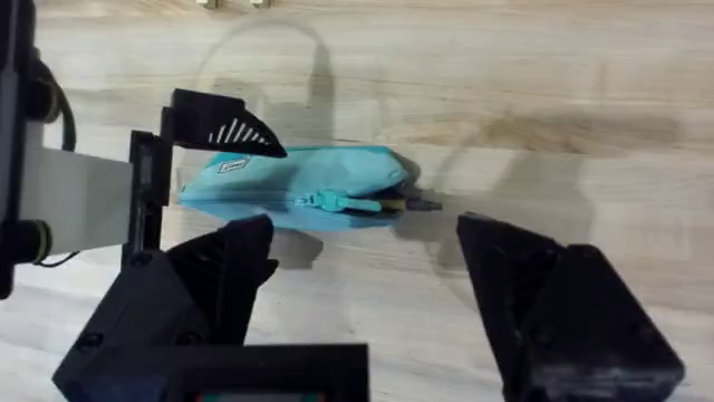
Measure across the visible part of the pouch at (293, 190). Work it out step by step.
Actual size ≈ 8.5 cm
Endpoints: (293, 147), (293, 228)
Apparent size = 228 - 147 = 81 px
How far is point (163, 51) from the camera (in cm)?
50.0
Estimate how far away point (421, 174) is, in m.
0.425
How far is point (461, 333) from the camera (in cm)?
42.3
